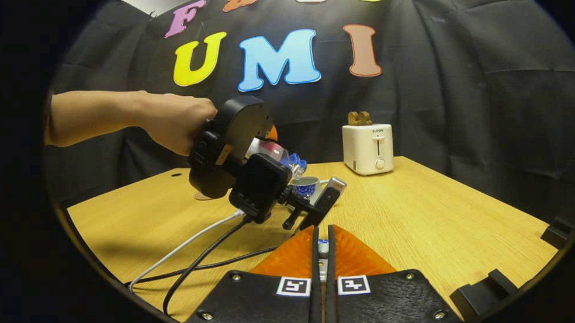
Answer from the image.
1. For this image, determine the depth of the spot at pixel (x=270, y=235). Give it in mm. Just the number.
285
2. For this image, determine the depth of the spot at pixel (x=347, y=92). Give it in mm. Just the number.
680
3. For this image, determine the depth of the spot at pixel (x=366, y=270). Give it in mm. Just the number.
78
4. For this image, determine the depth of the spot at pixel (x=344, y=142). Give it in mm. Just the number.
656
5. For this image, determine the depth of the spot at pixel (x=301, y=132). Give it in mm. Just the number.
742
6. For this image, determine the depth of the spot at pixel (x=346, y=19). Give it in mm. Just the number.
591
